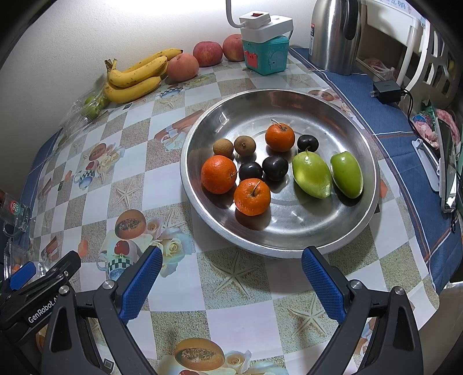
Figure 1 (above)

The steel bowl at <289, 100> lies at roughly two hundred twenty-four millimetres from the camera.
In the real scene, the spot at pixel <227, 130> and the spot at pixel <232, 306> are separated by two hundred sixteen millimetres, point to point.
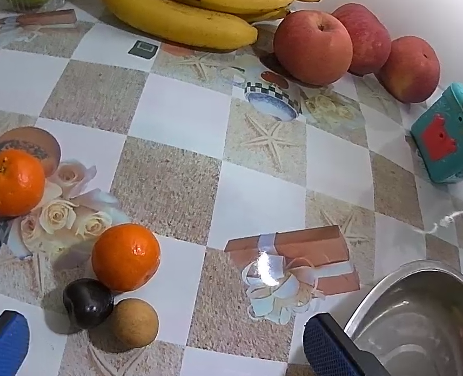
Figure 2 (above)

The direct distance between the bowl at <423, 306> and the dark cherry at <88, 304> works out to two hundred fifty-three millimetres.
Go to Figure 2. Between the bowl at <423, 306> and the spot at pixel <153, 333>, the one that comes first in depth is the spot at pixel <153, 333>.
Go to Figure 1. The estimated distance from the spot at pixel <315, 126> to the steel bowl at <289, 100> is fifty-four millimetres.
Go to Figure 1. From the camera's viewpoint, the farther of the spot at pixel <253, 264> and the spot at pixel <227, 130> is the spot at pixel <227, 130>.
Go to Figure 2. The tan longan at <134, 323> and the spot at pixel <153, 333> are thirteen millimetres apart.
